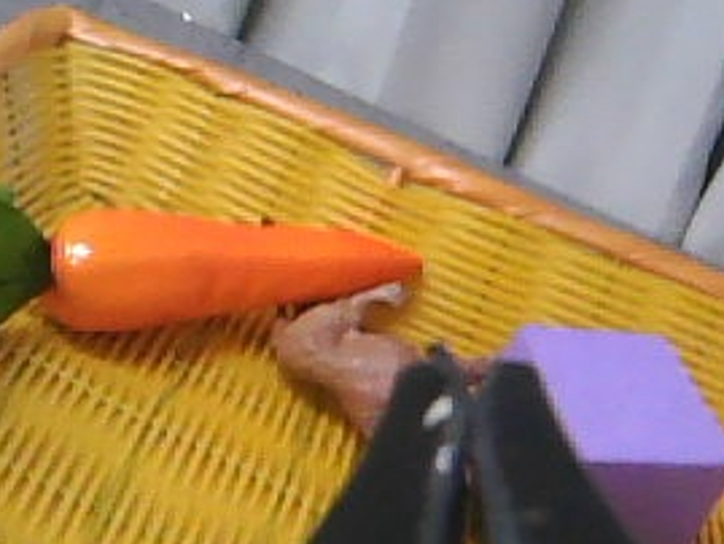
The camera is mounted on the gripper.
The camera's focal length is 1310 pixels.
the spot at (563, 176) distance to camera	71 cm
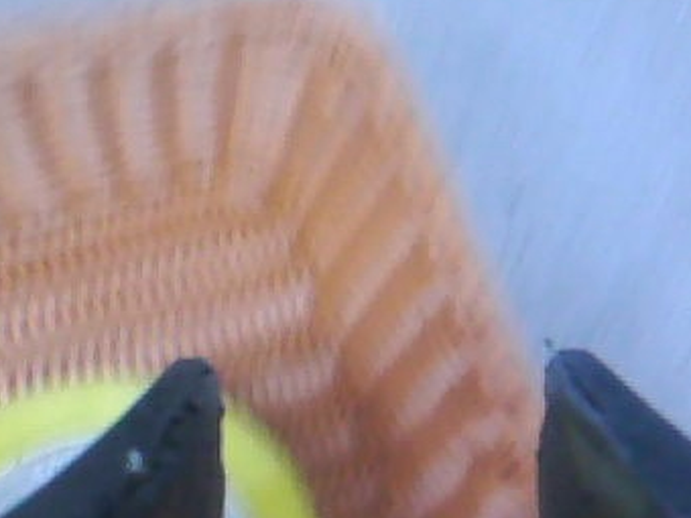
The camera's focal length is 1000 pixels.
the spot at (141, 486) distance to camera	8 cm
